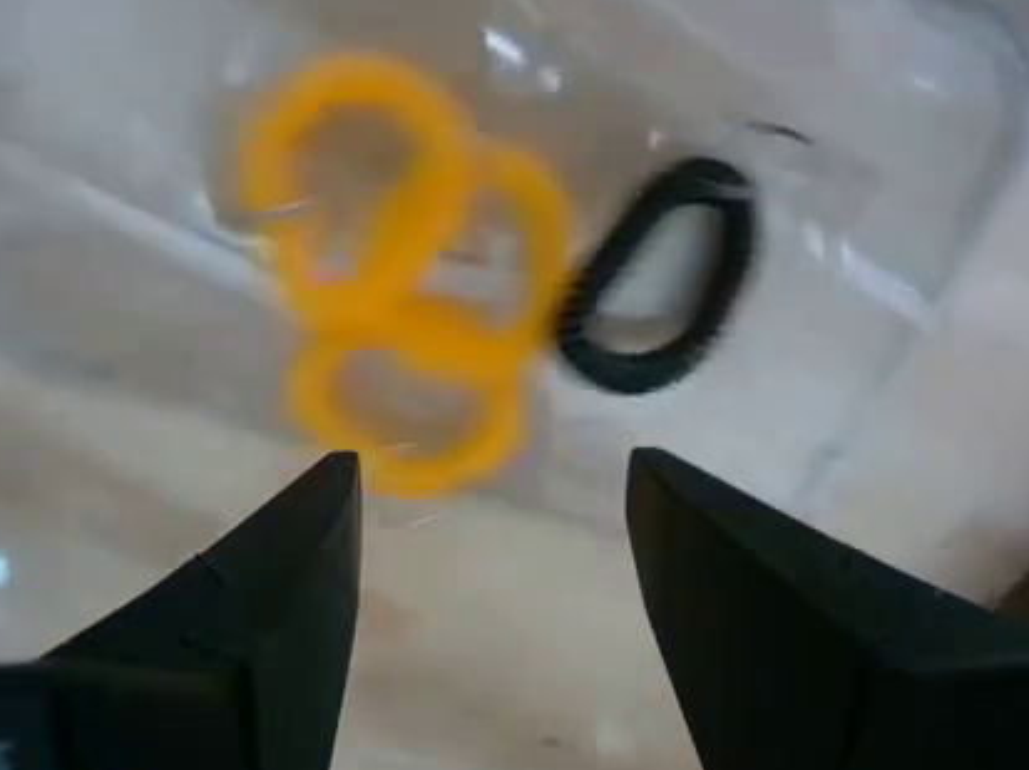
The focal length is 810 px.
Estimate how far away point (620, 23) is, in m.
0.18
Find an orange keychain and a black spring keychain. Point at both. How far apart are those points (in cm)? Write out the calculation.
Orange keychain: pixel (369, 311), depth ≈ 19.8 cm
Black spring keychain: pixel (699, 185), depth ≈ 18.9 cm
Difference across the image ≈ 8.3 cm
Depth difference = 19.8 − 18.9 = 0.9 cm
Straight-line distance = √(difference across the image² + depth difference²) = √(8.3² + 0.9²) = 8.3 cm
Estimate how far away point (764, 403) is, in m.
0.21
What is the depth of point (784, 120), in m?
0.18
